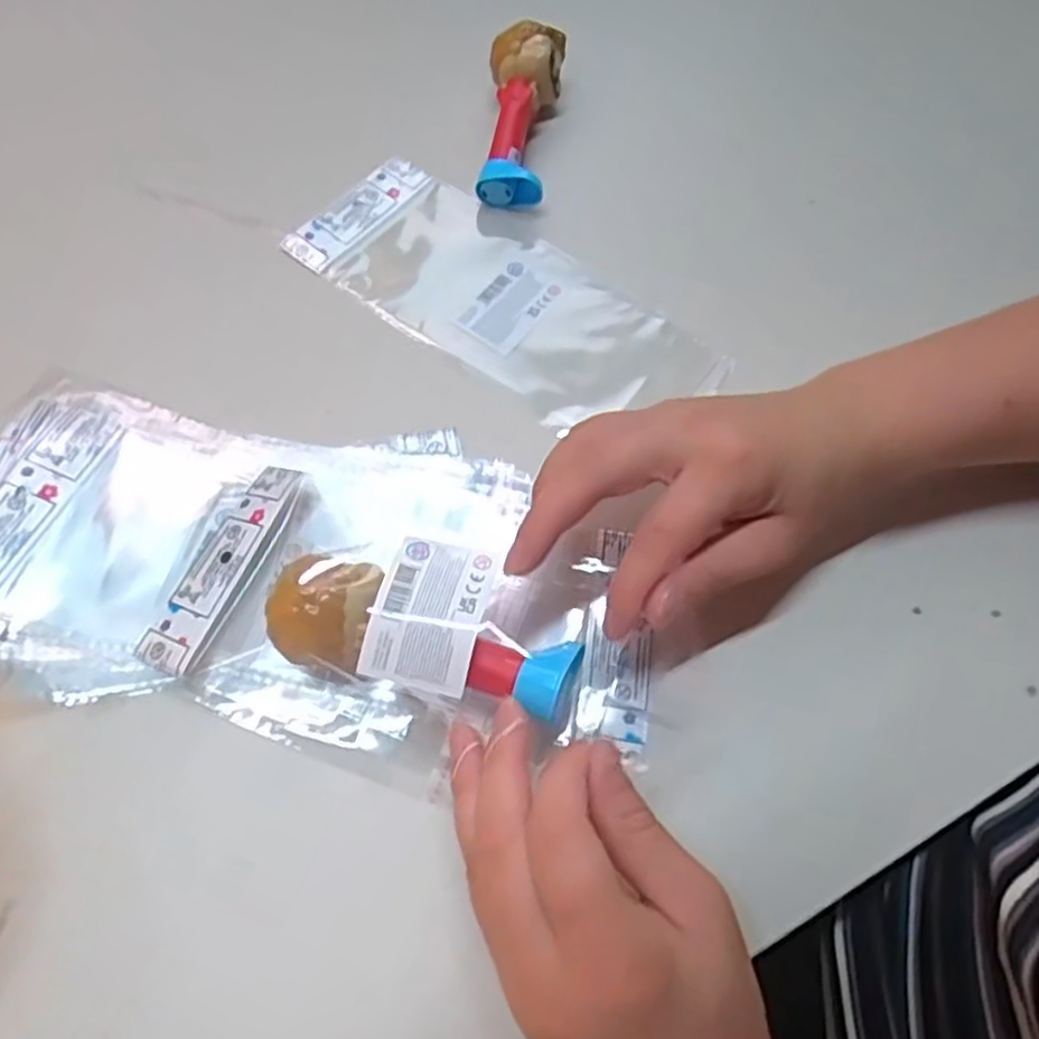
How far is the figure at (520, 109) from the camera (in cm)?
45.7
